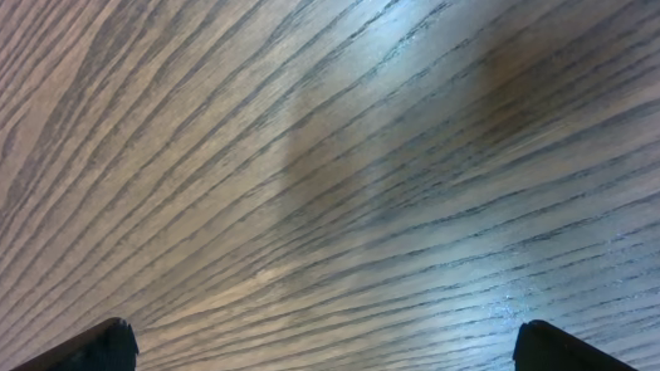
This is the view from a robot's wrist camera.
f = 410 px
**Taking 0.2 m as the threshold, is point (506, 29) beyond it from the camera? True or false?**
false

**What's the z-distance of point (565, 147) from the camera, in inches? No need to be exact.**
5 in

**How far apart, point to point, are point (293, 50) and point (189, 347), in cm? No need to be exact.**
16 cm

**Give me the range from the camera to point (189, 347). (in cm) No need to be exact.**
21 cm

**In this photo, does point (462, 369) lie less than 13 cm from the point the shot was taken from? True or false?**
false

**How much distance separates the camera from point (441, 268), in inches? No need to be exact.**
6 in

